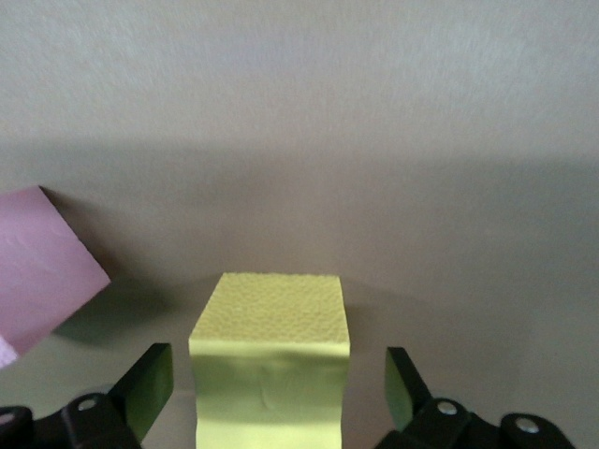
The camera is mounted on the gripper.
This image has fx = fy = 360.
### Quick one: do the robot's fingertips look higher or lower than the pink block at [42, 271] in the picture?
lower

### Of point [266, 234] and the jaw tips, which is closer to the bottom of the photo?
the jaw tips

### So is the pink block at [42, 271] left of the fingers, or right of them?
left

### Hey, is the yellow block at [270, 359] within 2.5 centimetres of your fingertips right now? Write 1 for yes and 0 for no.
0

